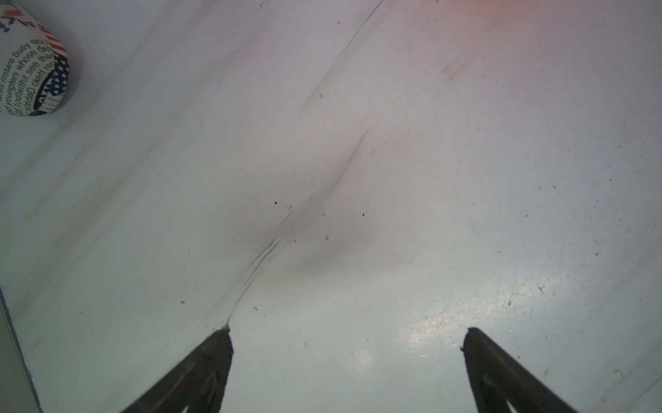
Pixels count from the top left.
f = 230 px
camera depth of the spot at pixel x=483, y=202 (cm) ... 16.8
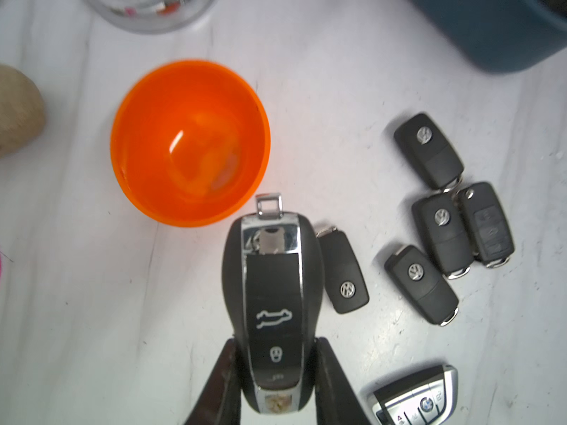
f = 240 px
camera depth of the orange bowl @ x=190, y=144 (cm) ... 20.4
